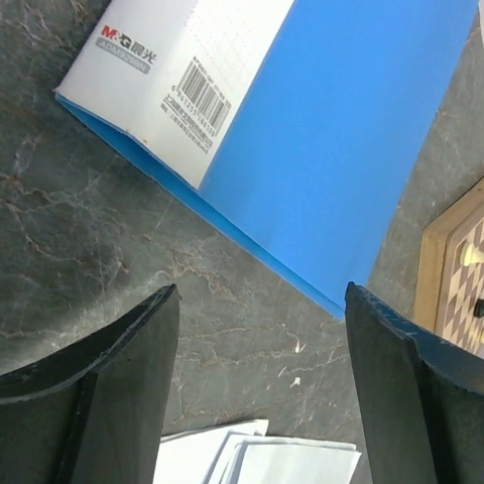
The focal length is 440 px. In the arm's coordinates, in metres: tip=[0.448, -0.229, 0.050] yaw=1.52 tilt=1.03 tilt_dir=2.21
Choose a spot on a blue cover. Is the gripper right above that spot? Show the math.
Blue cover: at (307, 175)
Where the gripper would land: (182, 271)
Offset right in the image ~ 0.077 m
Offset up in the image ~ 0.029 m
Image right, in the arm's axes = (cos(yaw), sin(yaw)) = (cos(1.52), sin(1.52)) = (0.051, 0.999)
Image up, in the arm's axes = (-sin(yaw), cos(yaw)) = (-0.999, 0.051)
Move = offset right * image right + offset up * image up = 0.077 * (0.051, 0.999) + 0.029 * (-0.999, 0.051) = (-0.025, 0.078) m
New position = tip + move = (0.448, -0.229) + (-0.025, 0.078) = (0.423, -0.151) m
Length of the move = sqrt((-0.025)**2 + 0.078**2) = 0.082 m
Lined up (within 0.02 m)? 0.082 >= 0.02, so no
